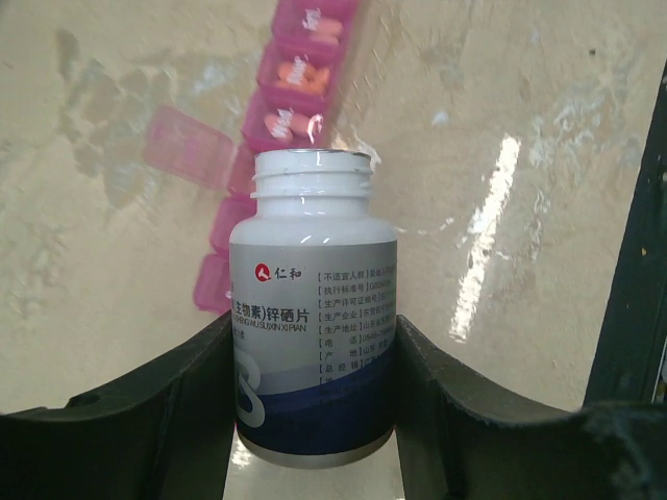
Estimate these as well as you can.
Is pixel (349, 406) less than 5 cm from the camera?
(1) Yes
(2) No
Answer:
2
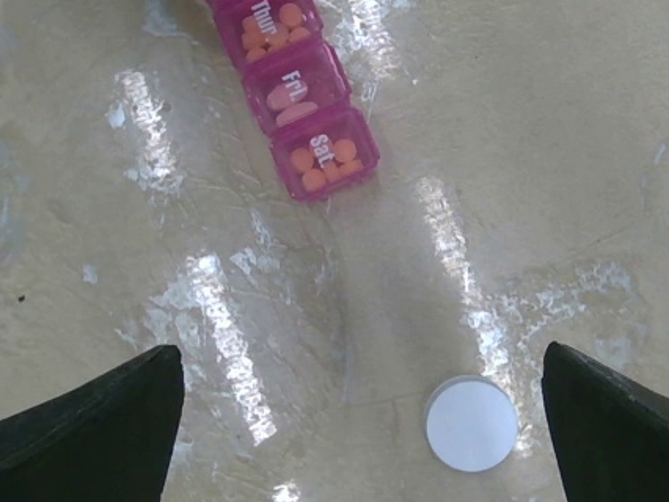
Is pixel (564, 392) less than 25 cm from the camera?
(1) Yes
(2) No
Answer:
1
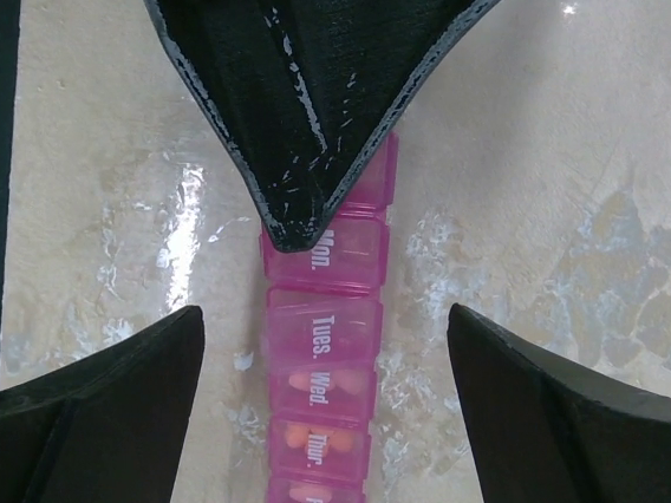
Is pixel (17, 418) less than 3 cm from the camera?
(1) No
(2) Yes
Answer:
1
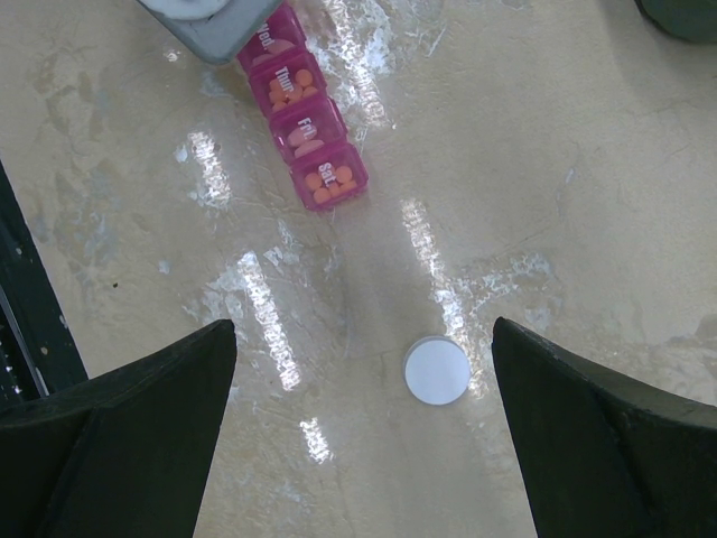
Is pixel (273, 374) less than 67 cm from the camera?
(1) No
(2) Yes
Answer:
2
